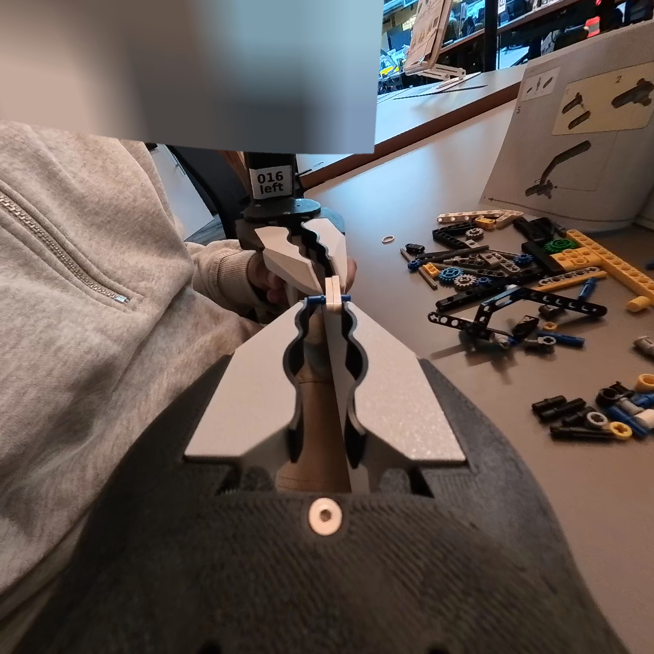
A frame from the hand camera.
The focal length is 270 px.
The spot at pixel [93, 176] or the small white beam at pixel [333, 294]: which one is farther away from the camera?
spot at pixel [93, 176]
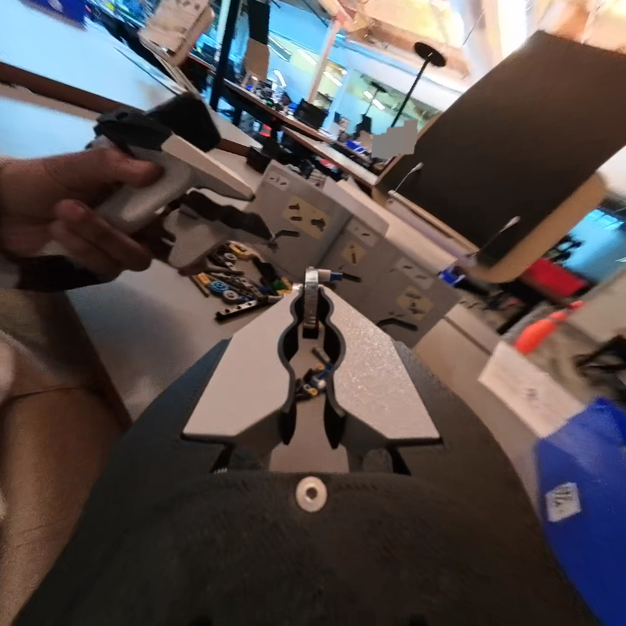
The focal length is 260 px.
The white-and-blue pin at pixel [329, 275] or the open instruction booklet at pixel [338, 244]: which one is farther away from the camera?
open instruction booklet
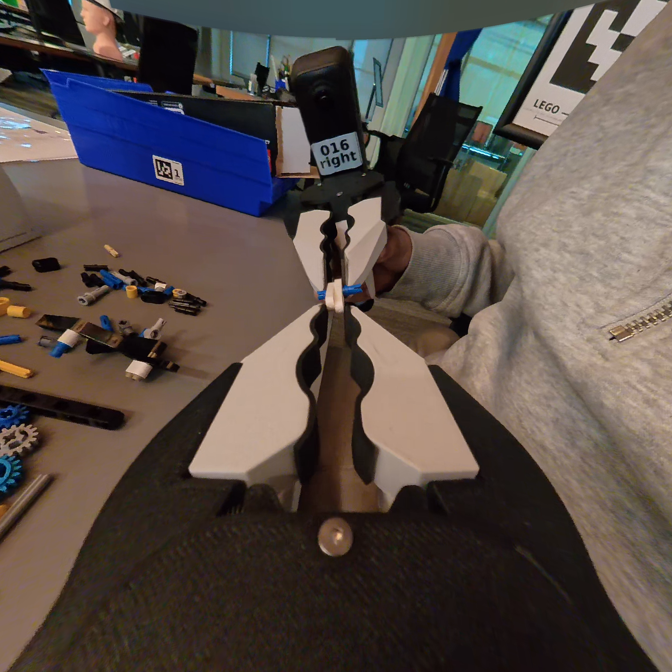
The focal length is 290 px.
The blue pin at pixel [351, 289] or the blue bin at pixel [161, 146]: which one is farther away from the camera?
blue bin
